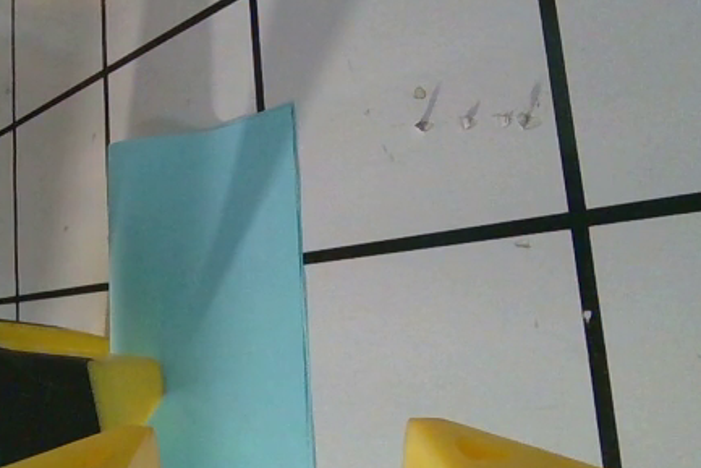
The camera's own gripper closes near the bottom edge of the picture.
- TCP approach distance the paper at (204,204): 0.153 meters
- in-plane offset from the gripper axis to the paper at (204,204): 0.025 meters to the left, then 0.031 meters down
